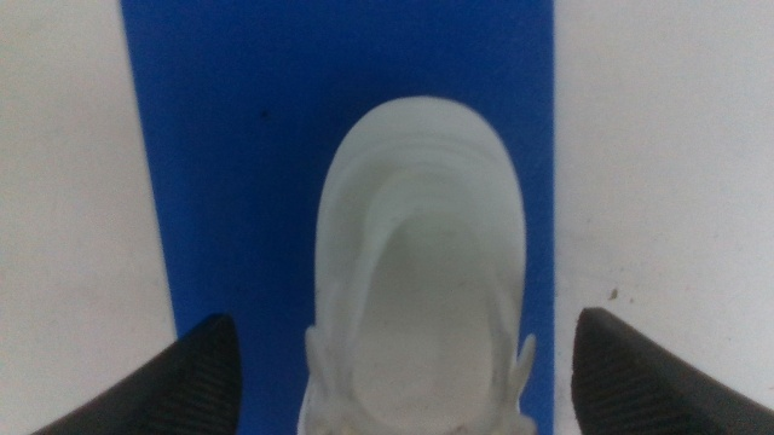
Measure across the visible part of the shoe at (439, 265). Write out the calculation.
True size ~ 5.0 cm
Opposite edges: (315, 265), (524, 265)
Apparent size = 524 - 315 = 209 px
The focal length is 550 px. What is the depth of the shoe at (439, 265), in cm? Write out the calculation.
Distance from the camera = focal length * true size / apparent size = 550 * 5.0 / 209 = 13.2 cm
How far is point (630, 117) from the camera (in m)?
0.122
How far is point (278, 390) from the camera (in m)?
0.139
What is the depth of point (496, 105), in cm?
12.2
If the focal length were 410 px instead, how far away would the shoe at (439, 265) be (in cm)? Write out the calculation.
Distance from the camera = focal length * true size / apparent size = 410 * 5.0 / 209 = 9.8 cm
